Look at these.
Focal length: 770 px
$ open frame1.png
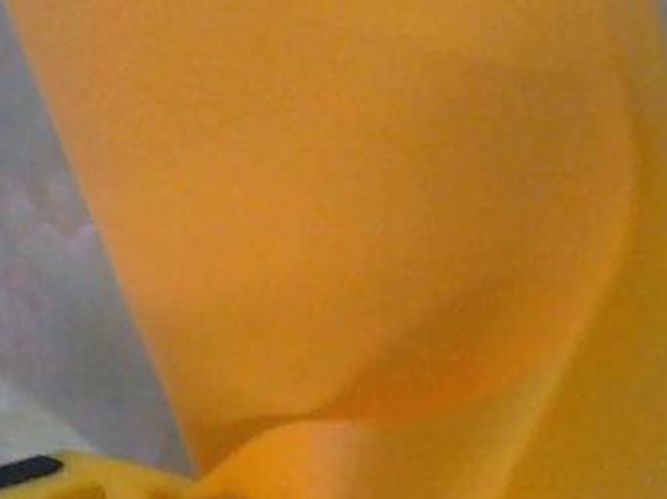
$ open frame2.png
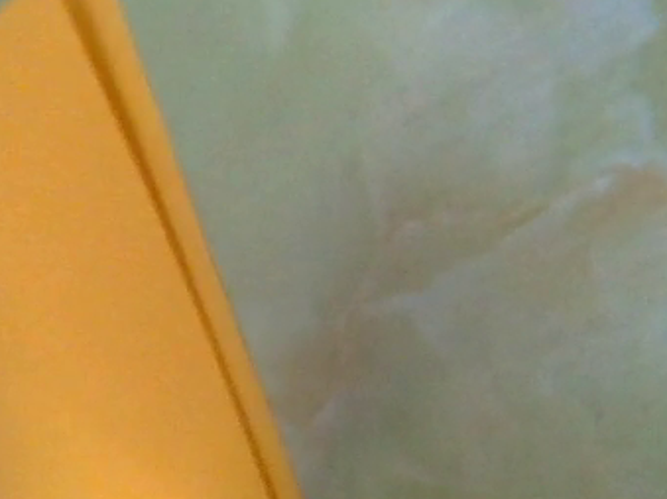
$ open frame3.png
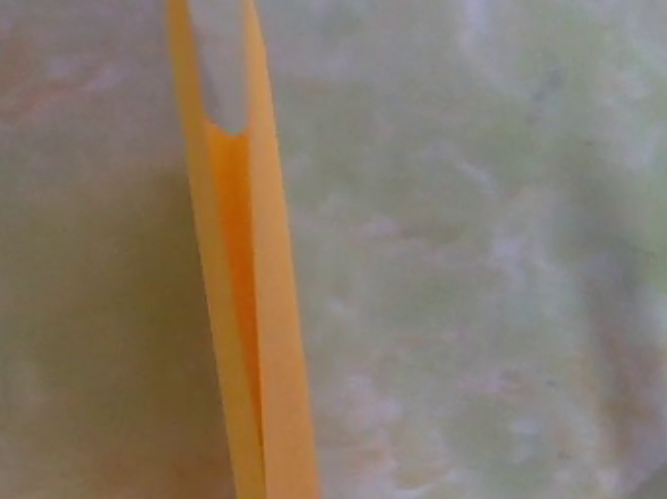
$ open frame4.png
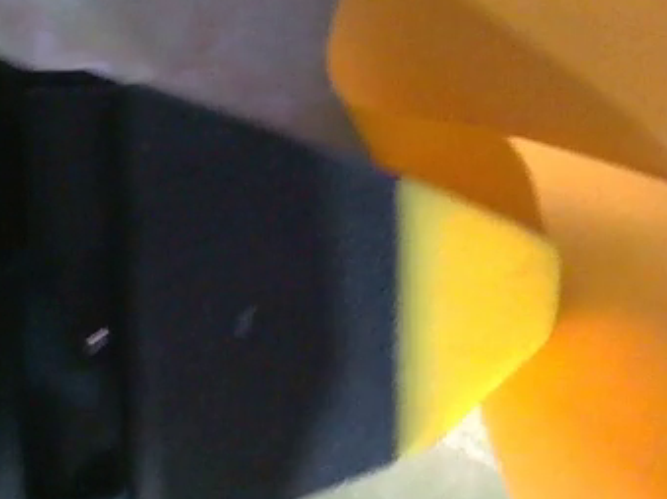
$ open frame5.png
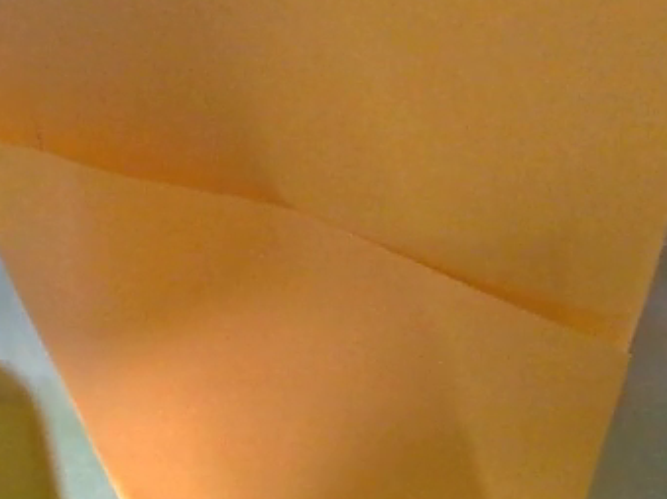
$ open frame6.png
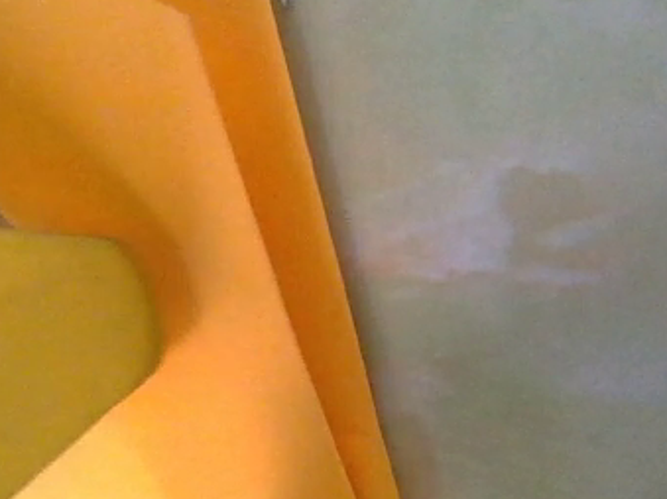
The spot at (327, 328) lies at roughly 7.6 cm from the camera.
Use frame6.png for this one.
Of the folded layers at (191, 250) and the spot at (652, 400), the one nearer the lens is the spot at (652, 400).
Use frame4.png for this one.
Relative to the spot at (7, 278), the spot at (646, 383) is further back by 2.5 cm.
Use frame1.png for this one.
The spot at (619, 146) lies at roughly 8.4 cm from the camera.
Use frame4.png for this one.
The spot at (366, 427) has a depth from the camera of 9.4 cm.
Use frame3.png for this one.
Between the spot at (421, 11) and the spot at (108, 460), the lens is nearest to the spot at (108, 460).
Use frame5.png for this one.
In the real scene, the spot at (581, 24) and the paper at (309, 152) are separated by 2.6 cm, point to point.
